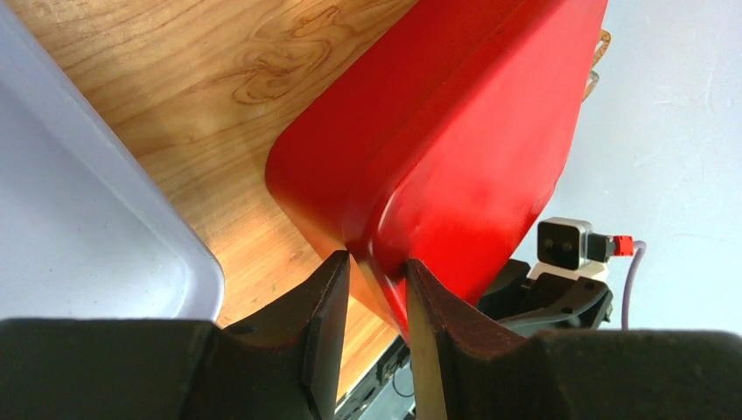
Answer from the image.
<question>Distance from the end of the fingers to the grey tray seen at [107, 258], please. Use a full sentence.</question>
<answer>The Euclidean distance from the gripper fingertips to the grey tray seen at [107, 258] is 0.090 metres.</answer>
